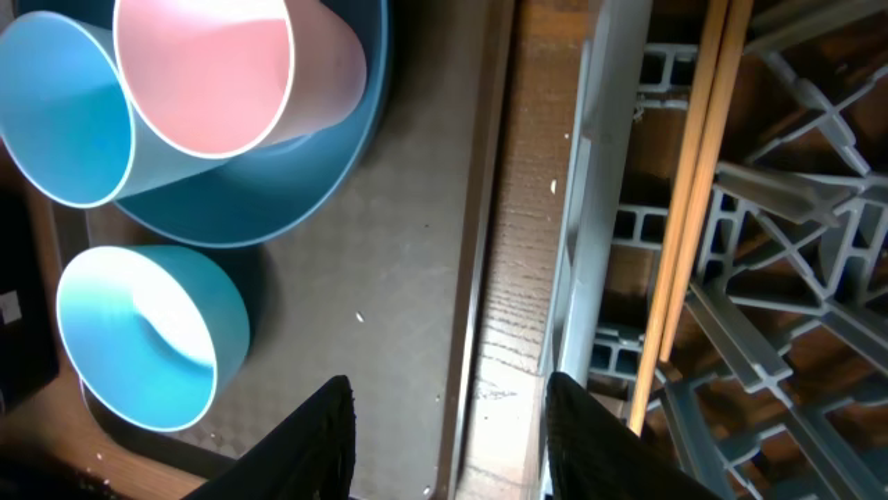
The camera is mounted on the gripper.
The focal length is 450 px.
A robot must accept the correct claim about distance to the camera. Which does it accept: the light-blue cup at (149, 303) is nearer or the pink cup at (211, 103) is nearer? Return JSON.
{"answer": "the pink cup is nearer"}

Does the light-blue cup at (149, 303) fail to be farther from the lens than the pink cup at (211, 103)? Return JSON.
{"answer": "no"}

